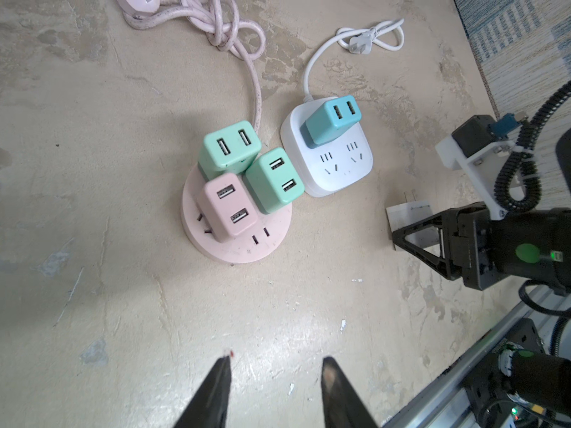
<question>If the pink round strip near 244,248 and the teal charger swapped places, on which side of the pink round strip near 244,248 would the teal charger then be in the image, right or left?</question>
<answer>left</answer>
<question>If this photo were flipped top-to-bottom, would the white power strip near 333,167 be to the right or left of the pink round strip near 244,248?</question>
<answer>right</answer>
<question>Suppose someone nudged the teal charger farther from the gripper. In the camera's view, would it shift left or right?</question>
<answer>right</answer>
